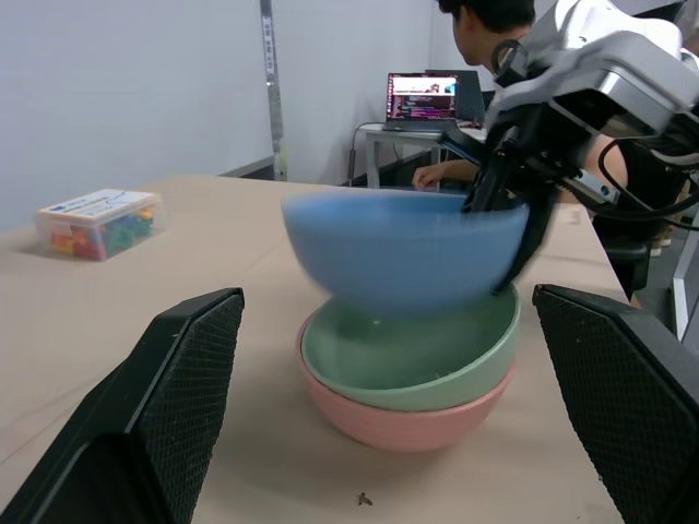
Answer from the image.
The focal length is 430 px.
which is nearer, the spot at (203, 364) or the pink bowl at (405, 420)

the spot at (203, 364)

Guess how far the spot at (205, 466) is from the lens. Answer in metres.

0.077 m

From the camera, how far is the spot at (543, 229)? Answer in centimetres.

25.6 cm

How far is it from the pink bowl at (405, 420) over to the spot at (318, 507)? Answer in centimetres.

7.1 cm

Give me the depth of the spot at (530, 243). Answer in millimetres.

253 mm

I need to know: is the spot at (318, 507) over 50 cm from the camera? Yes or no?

no

